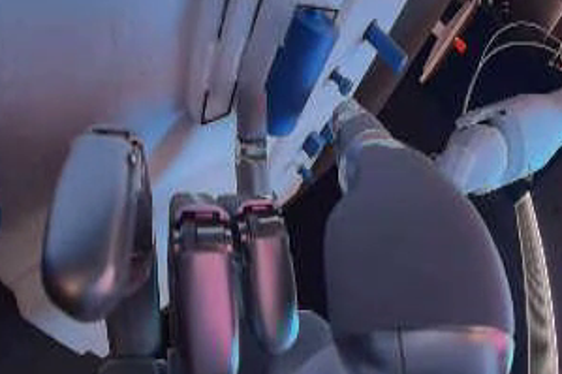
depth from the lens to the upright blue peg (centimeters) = 12.0
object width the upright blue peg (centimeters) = 2.5
